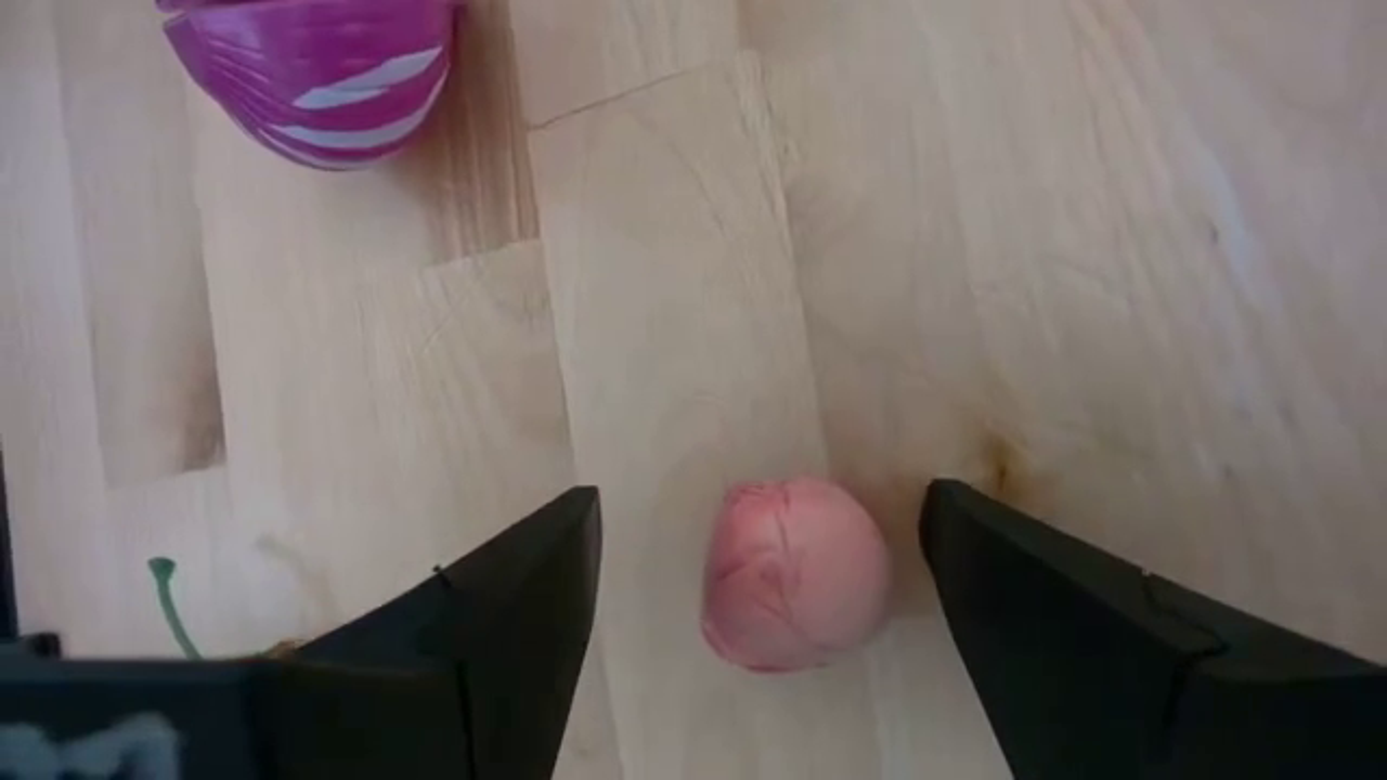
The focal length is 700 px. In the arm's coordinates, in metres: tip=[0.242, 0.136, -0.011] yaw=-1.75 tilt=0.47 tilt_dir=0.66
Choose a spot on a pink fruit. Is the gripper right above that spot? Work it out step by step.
Pink fruit: at (792, 573)
Spot straight below the gripper: (761, 511)
Gap right in the picture ~ 0.007 m
Gap up in the picture ~ -0.006 m
Picture right, in the arm's axes = (cos(yaw), sin(yaw)) = (cos(-1.75), sin(-1.75)) = (-0.178, -0.984)
Picture up, in the arm's axes = (-sin(yaw), cos(yaw)) = (0.984, -0.178)
Move = gap right * picture right + gap up * picture up = 0.007 * (-0.178, -0.984) + (-0.006) * (0.984, -0.178) = (-0.007, -0.006) m
Goal = tip + move = (0.242, 0.136) + (-0.007, -0.006) = (0.235, 0.130) m
Length of the move = sqrt((-0.007)**2 + (-0.006)**2) = 0.009 m
Lined up (within 0.02 m)? 0.009 < 0.02, so yes
